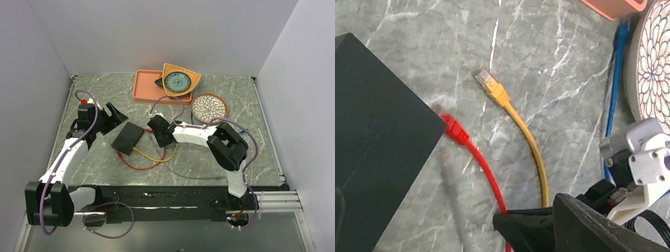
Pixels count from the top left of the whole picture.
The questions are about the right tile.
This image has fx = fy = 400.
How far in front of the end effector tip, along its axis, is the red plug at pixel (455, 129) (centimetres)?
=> 14.2
